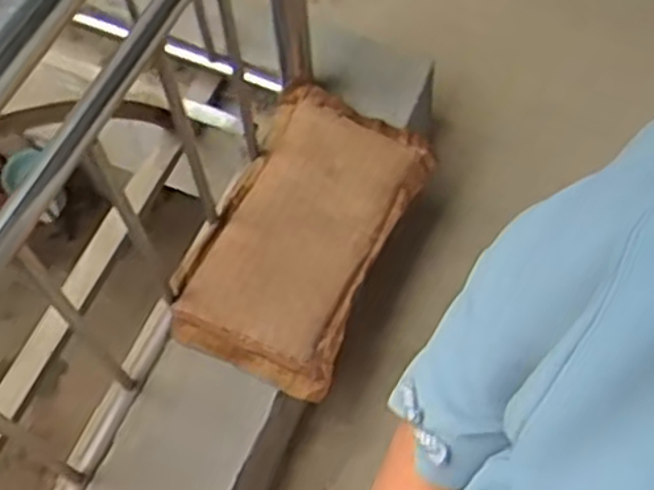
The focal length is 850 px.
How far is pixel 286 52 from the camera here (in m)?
1.43

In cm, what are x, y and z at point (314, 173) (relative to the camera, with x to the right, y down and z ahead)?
(-2.0, -11.3, 134.3)

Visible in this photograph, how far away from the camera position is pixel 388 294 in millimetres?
1556

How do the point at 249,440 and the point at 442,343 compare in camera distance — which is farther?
the point at 249,440

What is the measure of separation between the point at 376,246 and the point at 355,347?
0.803 ft

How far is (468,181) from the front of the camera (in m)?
1.69

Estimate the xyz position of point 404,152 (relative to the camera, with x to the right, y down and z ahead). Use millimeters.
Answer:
(126, -151, 1380)

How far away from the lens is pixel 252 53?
147.5 centimetres

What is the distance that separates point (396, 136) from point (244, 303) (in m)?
0.39

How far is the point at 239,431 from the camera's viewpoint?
3.978ft

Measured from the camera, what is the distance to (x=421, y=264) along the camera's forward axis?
1.58 m

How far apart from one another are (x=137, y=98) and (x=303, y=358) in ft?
1.75

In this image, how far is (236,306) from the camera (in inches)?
48.73

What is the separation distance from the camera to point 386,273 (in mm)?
1563

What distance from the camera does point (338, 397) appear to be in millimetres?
1437

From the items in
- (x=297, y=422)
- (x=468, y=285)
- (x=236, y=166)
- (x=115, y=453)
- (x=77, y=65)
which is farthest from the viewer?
(x=236, y=166)

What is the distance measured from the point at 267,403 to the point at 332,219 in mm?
299

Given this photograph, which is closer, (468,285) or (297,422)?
(468,285)

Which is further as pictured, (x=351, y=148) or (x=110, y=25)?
(x=110, y=25)

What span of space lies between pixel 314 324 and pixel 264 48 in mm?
508

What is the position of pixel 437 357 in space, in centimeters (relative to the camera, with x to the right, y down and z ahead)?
(6.7, 6.9, 51.4)

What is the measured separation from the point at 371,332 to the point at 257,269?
0.32 m

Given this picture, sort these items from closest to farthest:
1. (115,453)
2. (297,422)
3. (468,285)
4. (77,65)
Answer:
(468,285)
(115,453)
(297,422)
(77,65)
